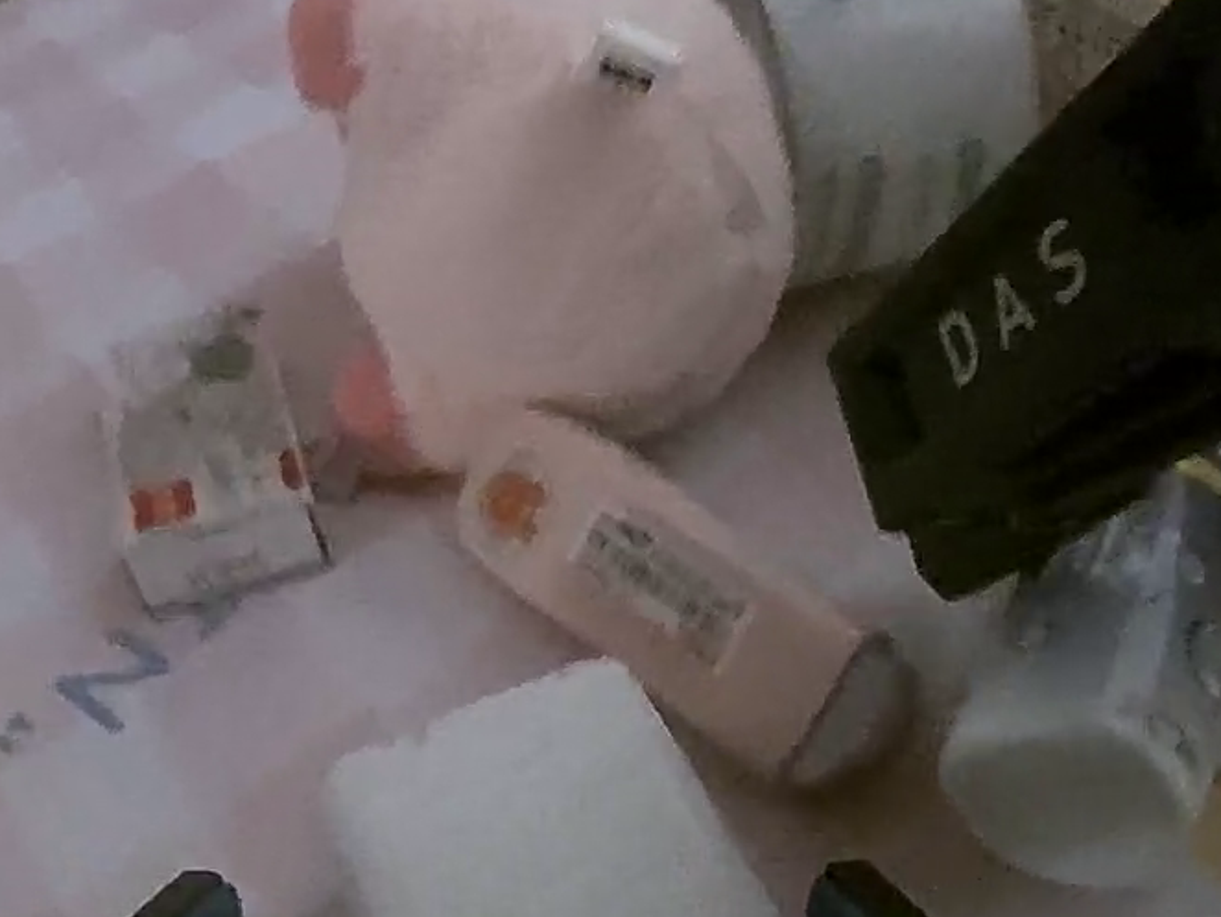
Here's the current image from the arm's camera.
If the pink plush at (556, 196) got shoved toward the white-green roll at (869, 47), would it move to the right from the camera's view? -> yes
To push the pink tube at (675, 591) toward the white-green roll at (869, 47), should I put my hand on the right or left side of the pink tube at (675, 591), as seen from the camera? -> left
